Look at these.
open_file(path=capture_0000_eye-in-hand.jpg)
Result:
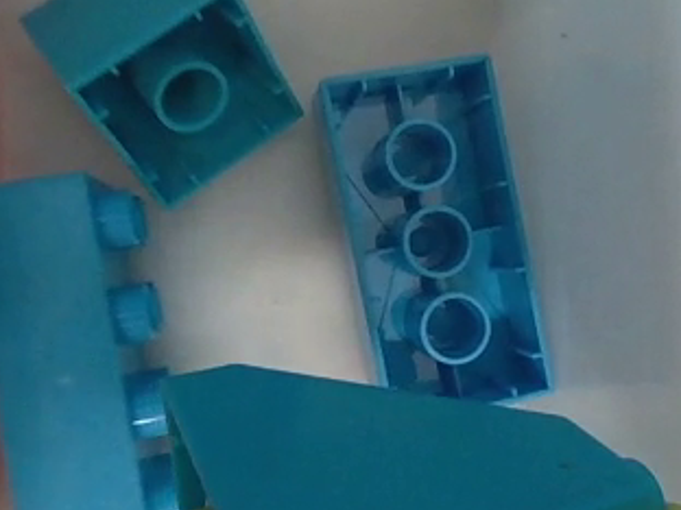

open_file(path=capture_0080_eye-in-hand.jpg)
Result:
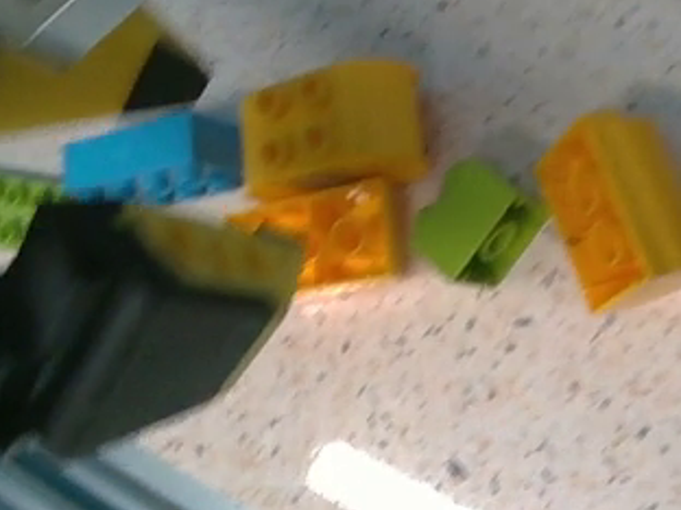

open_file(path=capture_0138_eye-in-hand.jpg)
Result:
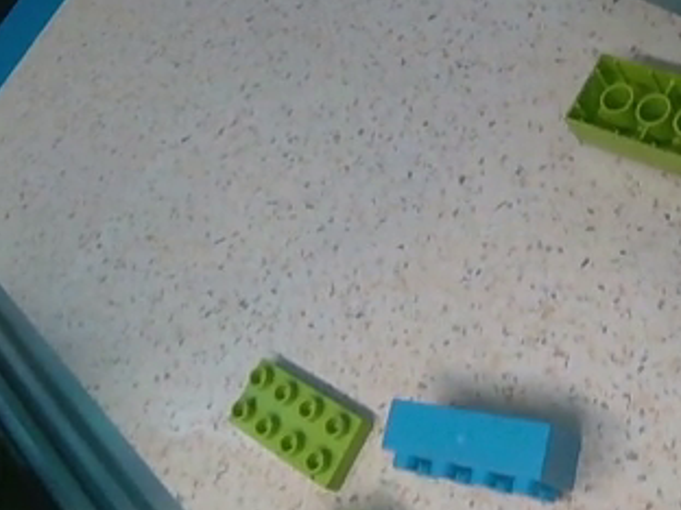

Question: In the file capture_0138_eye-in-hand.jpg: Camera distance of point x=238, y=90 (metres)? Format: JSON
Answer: {"value_m": 0.481}

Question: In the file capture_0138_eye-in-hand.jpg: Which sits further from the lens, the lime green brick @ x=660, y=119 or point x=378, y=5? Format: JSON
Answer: {"value": "point x=378, y=5"}

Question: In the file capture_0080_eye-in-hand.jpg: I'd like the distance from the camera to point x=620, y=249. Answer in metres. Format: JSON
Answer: {"value_m": 0.216}

